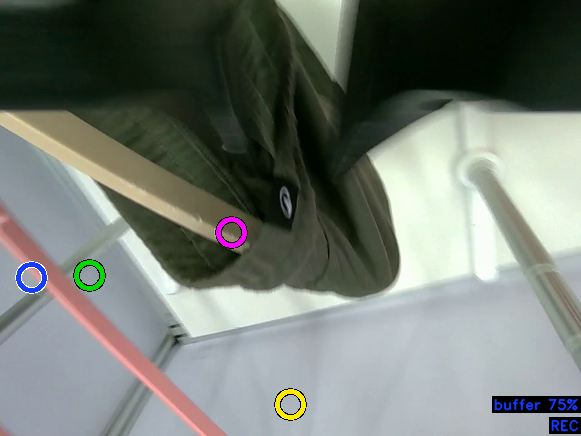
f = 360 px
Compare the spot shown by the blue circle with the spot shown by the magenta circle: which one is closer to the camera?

the spot shown by the magenta circle

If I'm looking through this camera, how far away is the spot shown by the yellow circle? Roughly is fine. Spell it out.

fifty-four centimetres

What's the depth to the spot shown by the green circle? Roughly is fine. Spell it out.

sixty-nine centimetres

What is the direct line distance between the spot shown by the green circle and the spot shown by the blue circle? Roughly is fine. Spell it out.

eleven centimetres

